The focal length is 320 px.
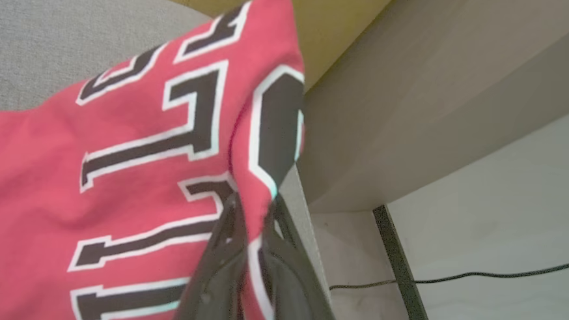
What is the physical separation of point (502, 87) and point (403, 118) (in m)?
0.124

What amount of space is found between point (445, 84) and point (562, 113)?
0.716ft

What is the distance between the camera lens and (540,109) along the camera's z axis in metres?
0.486

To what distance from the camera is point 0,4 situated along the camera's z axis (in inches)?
8.59

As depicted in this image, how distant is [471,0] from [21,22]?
0.473 meters

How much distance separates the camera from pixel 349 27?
0.489 meters

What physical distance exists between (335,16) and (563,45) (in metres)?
0.257

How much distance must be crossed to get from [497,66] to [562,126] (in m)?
0.240

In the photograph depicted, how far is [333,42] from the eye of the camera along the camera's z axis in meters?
0.509

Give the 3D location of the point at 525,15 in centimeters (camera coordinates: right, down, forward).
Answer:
(25.8, -15.4, 36.9)

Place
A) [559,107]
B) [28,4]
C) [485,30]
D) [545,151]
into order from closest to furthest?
[28,4]
[485,30]
[559,107]
[545,151]

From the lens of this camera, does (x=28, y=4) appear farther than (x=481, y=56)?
No

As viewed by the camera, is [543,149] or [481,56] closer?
[481,56]

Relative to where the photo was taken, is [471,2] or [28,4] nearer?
[28,4]

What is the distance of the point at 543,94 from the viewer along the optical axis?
0.443 metres

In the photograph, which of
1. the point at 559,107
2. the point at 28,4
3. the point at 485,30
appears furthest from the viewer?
the point at 559,107

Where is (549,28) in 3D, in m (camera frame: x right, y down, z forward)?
(0.271, -0.135, 0.353)

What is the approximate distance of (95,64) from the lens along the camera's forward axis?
236 millimetres

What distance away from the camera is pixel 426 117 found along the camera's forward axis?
18.46 inches

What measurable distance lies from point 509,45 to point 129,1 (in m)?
0.411

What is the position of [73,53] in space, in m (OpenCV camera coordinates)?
(-0.160, -0.082, 0.230)

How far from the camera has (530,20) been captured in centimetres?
36.6

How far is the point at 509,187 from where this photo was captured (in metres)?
0.606
